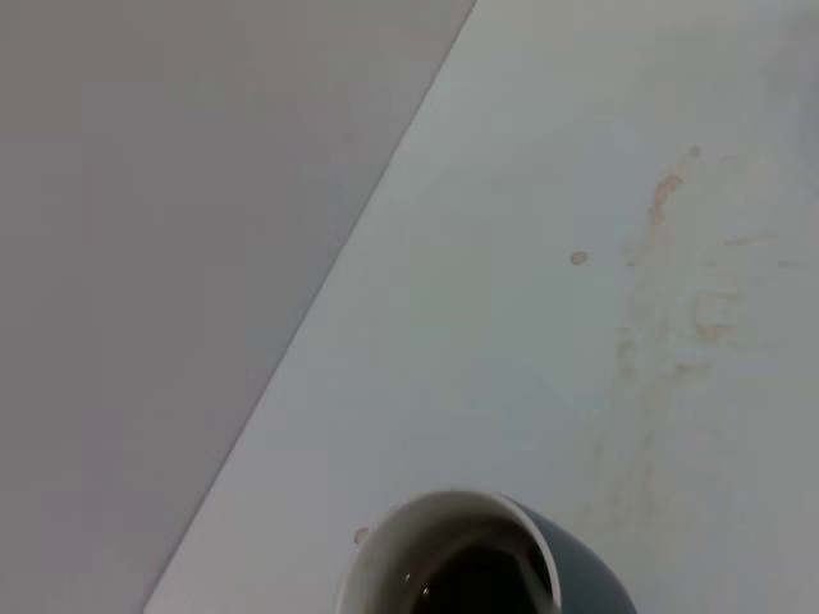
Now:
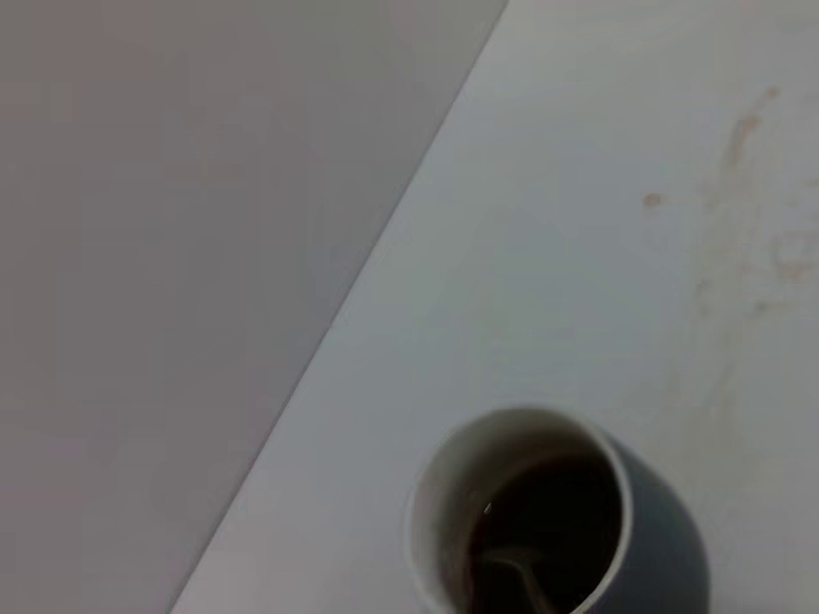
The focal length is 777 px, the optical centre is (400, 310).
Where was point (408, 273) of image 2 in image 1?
[344, 333]
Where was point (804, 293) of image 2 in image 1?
[723, 358]
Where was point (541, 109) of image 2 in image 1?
[473, 167]
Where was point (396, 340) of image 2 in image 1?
[330, 404]
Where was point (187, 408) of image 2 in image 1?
[111, 484]
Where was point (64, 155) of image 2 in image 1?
out of view
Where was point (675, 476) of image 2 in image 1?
[600, 548]
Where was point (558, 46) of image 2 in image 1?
[489, 104]
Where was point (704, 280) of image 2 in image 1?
[627, 344]
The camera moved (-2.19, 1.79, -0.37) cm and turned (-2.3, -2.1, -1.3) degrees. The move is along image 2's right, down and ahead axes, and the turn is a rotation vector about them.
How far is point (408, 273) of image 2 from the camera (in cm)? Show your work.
Match in image 1: (344, 333)
Lens distortion: small
With the camera's turn undone = (344, 333) rotated by (2.3, 2.1, 1.3) degrees = (372, 301)
Shift in x = 372 - 408 = -36 px
Pixels from centre = 372 - 400 = -28 px
Depth = (focal length * move right - pixels from centre * move ahead) / shift = (777 * (-2.19) - (-28) * (-0.37)) / (-36) = (-1701.63 - 10.36) / (-36) = -1711.99 / (-36) = 47.6 cm
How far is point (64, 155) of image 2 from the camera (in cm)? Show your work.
Match in image 1: out of view, so can't triangulate
Estimated depth ~ 34.6 cm
